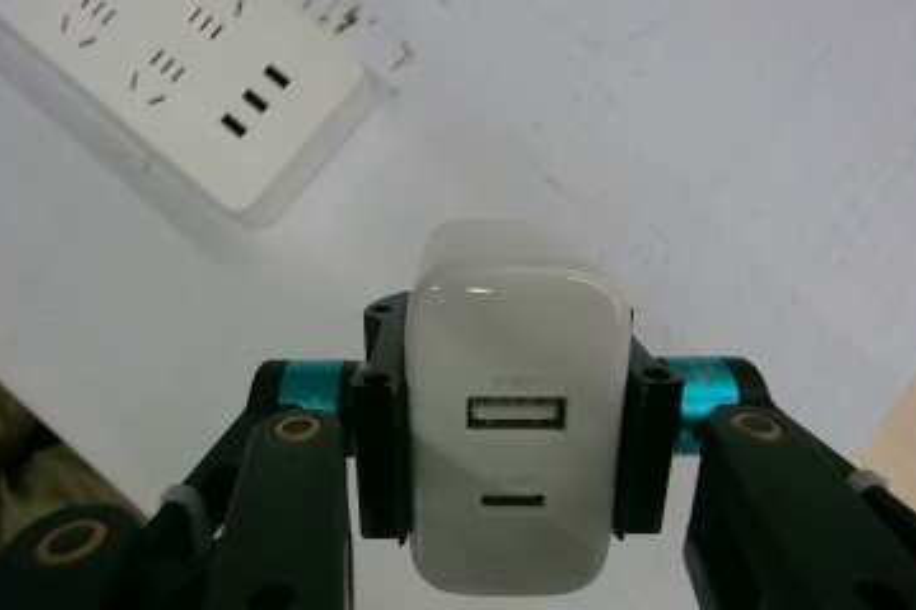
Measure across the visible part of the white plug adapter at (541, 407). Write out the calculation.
Physical size ≈ 3.0 cm
Endpoints: (410, 407), (619, 407)
Apparent size = 619 − 410 = 209 px
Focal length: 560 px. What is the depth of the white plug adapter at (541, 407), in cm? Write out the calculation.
Distance from the camera = focal length × physical size ÷ apparent size = 560 × 3.0 ÷ 209 = 8.0 cm
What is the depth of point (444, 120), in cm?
26.2
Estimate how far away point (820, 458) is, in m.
0.064
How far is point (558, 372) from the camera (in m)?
0.078
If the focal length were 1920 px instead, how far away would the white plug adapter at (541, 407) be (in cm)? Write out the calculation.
Distance from the camera = focal length × physical size ÷ apparent size = 1920 × 3.0 ÷ 209 = 27.6 cm
